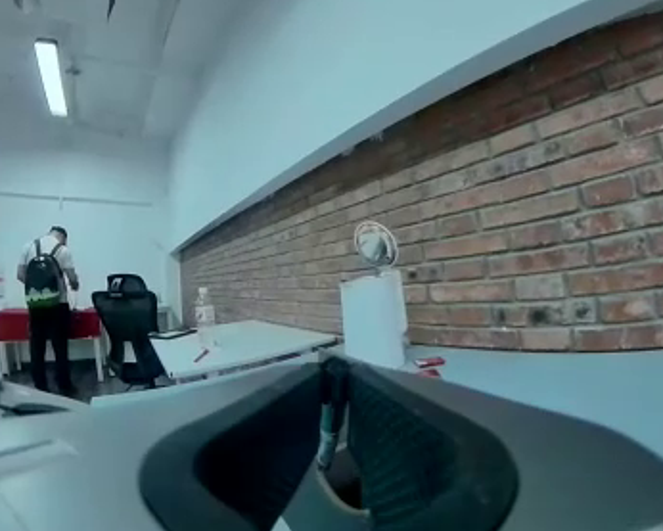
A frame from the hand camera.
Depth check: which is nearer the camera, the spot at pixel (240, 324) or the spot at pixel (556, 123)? The spot at pixel (556, 123).
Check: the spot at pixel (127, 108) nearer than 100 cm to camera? No.
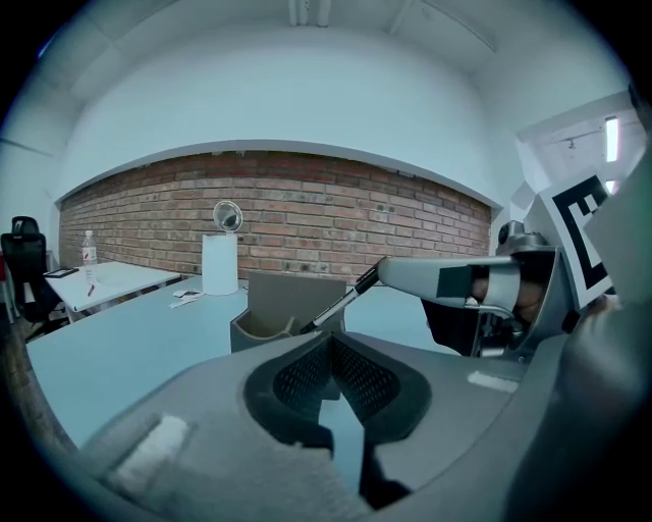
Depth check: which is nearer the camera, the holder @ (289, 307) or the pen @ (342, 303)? The pen.
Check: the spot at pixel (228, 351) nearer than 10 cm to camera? No.
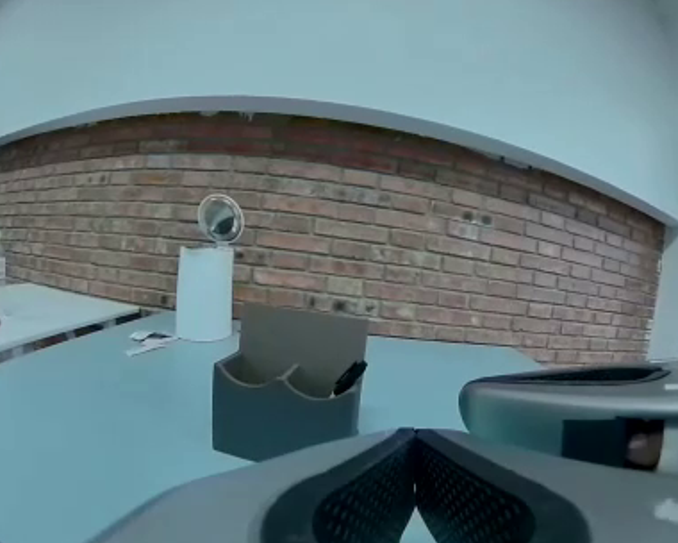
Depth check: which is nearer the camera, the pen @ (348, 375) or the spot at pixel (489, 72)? The pen @ (348, 375).
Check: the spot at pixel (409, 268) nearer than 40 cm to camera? No.
